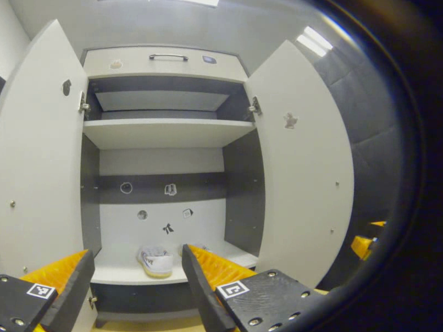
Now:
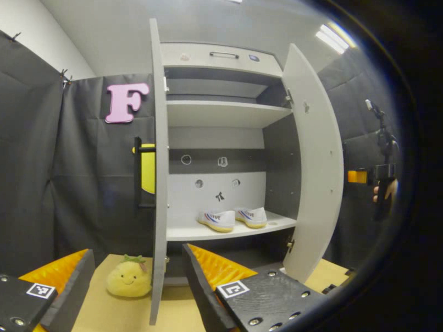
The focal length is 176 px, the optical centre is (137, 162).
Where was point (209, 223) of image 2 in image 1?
[144, 266]
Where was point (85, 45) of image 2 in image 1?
hidden
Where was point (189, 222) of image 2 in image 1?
[126, 260]
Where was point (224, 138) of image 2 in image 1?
[173, 161]
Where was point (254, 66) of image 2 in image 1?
[208, 69]
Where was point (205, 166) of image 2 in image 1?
[149, 195]
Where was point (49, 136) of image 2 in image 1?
out of view
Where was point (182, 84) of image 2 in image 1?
[119, 99]
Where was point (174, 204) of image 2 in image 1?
[110, 238]
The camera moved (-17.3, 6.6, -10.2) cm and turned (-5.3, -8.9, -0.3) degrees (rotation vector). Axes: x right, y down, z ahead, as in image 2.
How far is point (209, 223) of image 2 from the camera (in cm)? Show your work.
Same point in image 1: (144, 266)
Lens distortion: too large to triangulate
Estimated depth: about 56.9 cm
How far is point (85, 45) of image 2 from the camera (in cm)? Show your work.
Same point in image 1: hidden, so can't triangulate
Estimated depth: about 224.7 cm
